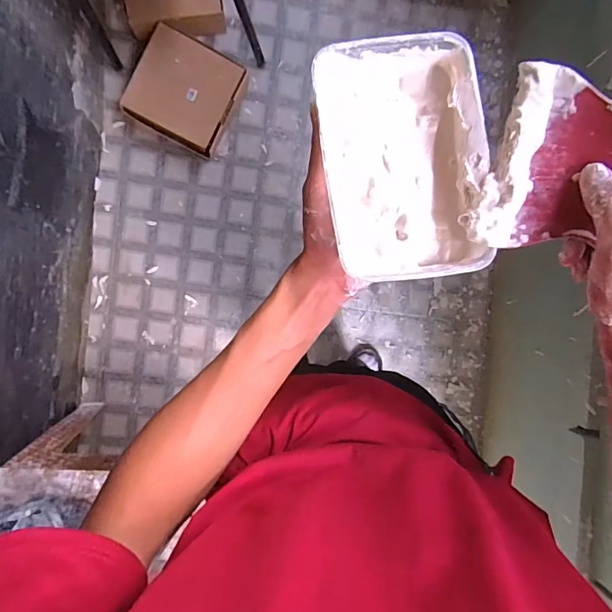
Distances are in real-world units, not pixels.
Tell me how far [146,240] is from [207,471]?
3.767 ft

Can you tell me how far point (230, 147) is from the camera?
4.447 feet

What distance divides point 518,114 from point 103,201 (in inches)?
51.30

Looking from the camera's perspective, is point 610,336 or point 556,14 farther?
point 556,14

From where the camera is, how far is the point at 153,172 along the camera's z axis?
136.0cm

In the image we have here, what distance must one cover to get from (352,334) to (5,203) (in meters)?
0.918

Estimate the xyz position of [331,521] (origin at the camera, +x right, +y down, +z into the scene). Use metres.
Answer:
(0.017, 0.138, 0.282)

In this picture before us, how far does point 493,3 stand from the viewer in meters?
1.317

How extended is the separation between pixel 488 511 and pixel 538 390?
3.140 feet

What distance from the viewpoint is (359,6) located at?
4.419 feet

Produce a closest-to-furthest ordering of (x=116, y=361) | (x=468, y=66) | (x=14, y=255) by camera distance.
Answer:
1. (x=468, y=66)
2. (x=14, y=255)
3. (x=116, y=361)

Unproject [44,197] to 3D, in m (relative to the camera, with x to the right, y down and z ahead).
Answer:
(-0.602, -0.249, 1.121)

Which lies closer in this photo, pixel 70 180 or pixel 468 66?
pixel 468 66

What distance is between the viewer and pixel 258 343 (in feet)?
1.177

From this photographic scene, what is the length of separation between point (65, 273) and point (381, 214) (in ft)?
3.739

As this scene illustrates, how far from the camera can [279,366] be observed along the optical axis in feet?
1.196

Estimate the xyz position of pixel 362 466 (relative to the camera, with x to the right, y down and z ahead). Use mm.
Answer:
(45, 124, 338)

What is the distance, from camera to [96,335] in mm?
1373

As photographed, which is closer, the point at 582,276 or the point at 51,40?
the point at 582,276

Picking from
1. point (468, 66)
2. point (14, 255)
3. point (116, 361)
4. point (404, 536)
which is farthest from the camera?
point (116, 361)

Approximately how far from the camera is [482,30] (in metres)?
1.346

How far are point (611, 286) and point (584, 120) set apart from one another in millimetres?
110

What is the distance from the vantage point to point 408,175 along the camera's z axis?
339 mm
